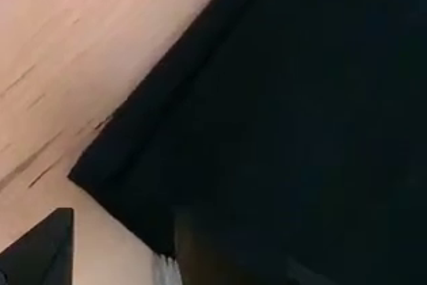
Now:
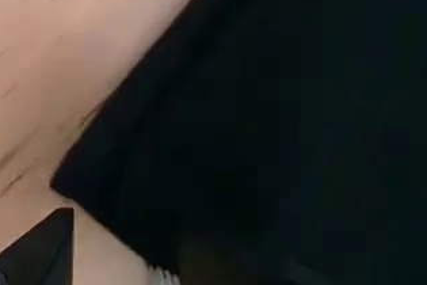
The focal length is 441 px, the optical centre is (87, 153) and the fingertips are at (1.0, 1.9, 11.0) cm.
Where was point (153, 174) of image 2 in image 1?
[158, 171]
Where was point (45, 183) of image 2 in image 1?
[66, 177]
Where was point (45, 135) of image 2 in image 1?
[67, 136]
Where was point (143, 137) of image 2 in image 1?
[150, 139]
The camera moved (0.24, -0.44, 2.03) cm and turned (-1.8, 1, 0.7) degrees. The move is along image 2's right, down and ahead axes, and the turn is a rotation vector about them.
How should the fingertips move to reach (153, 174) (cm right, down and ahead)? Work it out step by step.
In image 1: (158, 171)
Lens distortion: small
Corrected for the turn = (158, 171) rotated by (1.8, -1, -0.7) degrees = (150, 156)
Parallax in y = 156 − 174 = -18 px
Pixels from centre = 156 − 153 = 3 px
Depth = (focal length × move down − pixels from centre × move ahead) ÷ parallax = (441 × (-0.44) − 3 × 2.03) ÷ (-18) = (-194.04 − 6.09) ÷ (-18) = -200.13 ÷ (-18) = 11.1 cm
Right of the camera = (x − centre x) × depth ÷ focal length = (153 − 87) × 11.1 ÷ 441 = 1.7 cm
Down from the camera = (y − centre y) × depth ÷ focal length = (174 − 153) × 11.1 ÷ 441 = 0.5 cm
From the fingertips = (right, down, depth) − fingertips = (1.7, 0.5, 11.1) − (1.0, 1.9, 11.0) = (0.7, -1.4, 0.1) cm
Would closing now pinch that exact spot? maybe
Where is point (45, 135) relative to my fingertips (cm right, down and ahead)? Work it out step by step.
In image 1: (67, 136)
Lens distortion: small
Corrected for the turn = (67, 136) rotated by (1.8, -1, -0.7) degrees = (59, 122)
Parallax in x = 59 − 45 = 14 px
Pixels from centre = 59 − 87 = -28 px
Depth = (focal length × move right − pixels from centre × move ahead) ÷ parallax = (441 × 0.24 − (-28) × 2.03) ÷ 14 = (105.84 − (-56.84)) ÷ 14 = 162.68 ÷ 14 = 11.6 cm
Right of the camera = (x − centre x) × depth ÷ focal length = (45 − 87) × 11.6 ÷ 441 = -1.1 cm
Down from the camera = (y − centre y) × depth ÷ focal length = (135 − 153) × 11.6 ÷ 441 = -0.5 cm
From the fingertips = (right, down, depth) − fingertips = (-1.1, -0.5, 11.6) − (1.0, 1.9, 11.0) = (-2.1, -2.4, 0.6) cm
Would closing now pinch that exact spot? no
